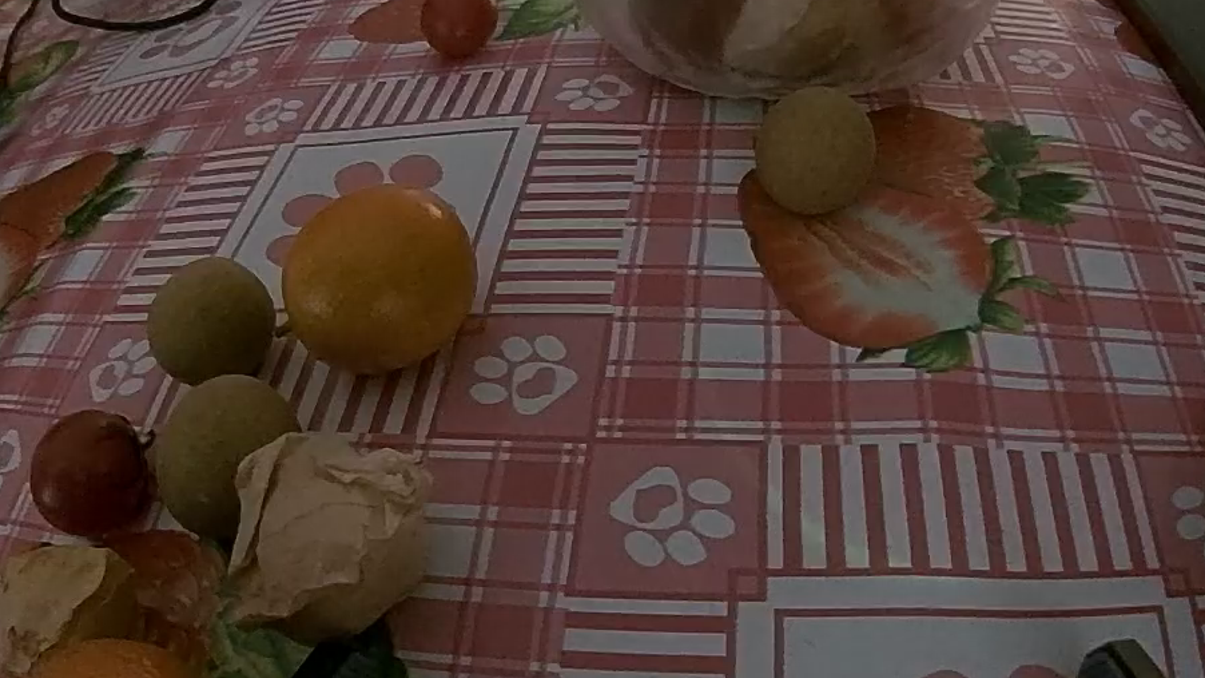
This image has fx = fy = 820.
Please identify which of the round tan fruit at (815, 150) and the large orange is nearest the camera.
the large orange
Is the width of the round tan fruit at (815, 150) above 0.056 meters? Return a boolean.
false
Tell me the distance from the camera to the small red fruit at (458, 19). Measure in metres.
around 0.200 meters
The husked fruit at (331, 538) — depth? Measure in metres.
around 0.100 meters
